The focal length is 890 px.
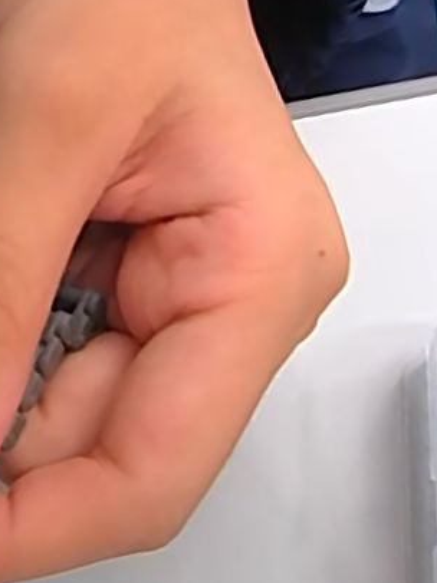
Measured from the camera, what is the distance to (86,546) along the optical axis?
12.0 cm

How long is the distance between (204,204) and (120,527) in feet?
0.155

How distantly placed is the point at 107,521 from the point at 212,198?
0.157 feet

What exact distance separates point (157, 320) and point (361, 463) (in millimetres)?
71

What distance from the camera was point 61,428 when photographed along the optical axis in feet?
0.439

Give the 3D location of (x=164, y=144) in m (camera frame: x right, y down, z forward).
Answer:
(-0.008, -0.022, 0.134)

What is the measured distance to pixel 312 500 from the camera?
178 millimetres

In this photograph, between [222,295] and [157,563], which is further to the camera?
[157,563]

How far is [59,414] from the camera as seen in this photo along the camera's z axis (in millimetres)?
134

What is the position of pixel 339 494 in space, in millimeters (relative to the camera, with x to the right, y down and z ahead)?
(25, 41, 179)

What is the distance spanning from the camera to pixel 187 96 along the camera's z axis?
0.441 feet

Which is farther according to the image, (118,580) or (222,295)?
(118,580)

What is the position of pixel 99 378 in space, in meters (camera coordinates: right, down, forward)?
(-0.018, 0.013, 0.136)

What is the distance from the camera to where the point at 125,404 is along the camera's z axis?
125mm

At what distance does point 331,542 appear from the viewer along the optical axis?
0.576 feet

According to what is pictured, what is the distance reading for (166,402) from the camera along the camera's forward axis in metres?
0.123

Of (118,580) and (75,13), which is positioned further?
(118,580)

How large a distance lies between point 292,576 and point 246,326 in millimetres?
72

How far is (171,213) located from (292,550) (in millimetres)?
80

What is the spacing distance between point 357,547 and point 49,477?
0.078 meters

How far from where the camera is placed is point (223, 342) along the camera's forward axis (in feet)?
0.408
